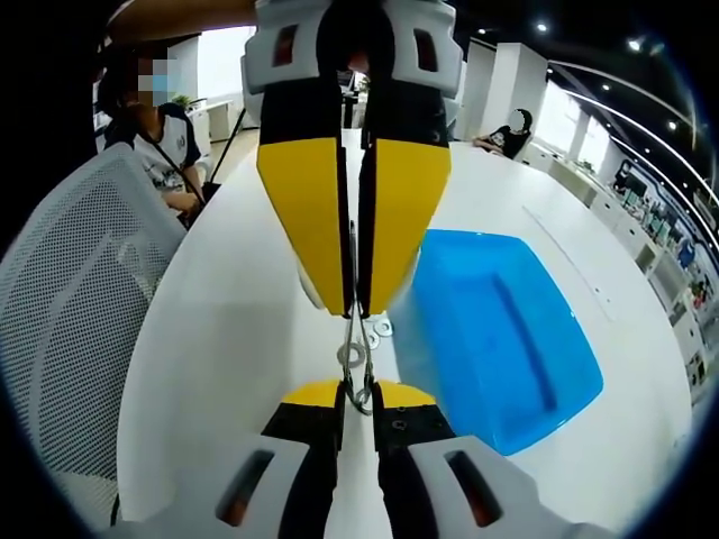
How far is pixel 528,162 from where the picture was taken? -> 2.496 metres
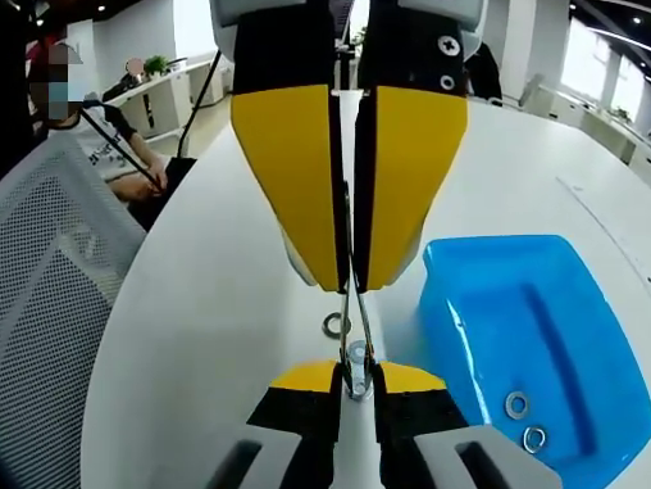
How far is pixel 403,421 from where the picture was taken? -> 0.063 metres
